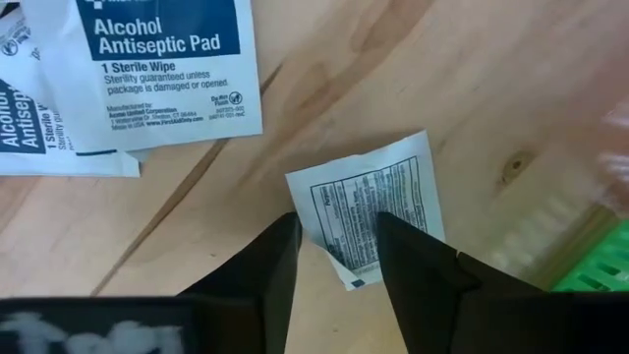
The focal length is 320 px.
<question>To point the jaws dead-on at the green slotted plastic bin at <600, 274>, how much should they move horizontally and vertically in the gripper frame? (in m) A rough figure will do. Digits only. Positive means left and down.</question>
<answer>[-0.11, 0.03]</answer>
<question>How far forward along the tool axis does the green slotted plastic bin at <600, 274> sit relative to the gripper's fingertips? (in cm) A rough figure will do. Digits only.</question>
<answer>1</answer>
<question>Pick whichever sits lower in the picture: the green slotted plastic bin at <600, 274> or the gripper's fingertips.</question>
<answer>the green slotted plastic bin at <600, 274></answer>
